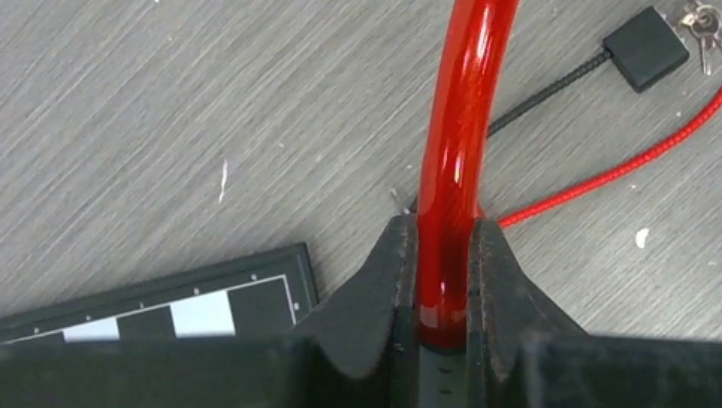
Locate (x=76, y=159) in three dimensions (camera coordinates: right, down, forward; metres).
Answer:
(-0.175, -0.029, 0.429)

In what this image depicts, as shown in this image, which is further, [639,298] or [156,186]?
[156,186]

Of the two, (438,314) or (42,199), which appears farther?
(42,199)

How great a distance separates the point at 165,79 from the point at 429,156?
1.029 feet

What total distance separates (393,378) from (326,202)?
30.7 cm

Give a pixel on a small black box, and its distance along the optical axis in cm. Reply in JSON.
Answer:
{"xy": [648, 48], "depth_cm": 30.4}

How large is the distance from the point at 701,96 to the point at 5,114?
0.42 meters

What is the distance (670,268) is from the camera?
1.053 ft

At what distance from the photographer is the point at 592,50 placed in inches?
13.02

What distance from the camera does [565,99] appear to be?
336 mm

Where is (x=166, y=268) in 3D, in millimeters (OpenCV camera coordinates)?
(-114, 38, 411)

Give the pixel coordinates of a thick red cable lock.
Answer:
[476,18]

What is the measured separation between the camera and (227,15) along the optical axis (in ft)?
1.30

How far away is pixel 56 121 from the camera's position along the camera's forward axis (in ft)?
1.42

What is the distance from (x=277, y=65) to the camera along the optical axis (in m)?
0.39

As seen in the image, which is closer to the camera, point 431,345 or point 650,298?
point 431,345

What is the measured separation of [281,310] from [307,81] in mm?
130

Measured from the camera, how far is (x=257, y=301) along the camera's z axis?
0.37 meters

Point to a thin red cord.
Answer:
(700,115)

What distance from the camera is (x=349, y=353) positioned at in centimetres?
7.5
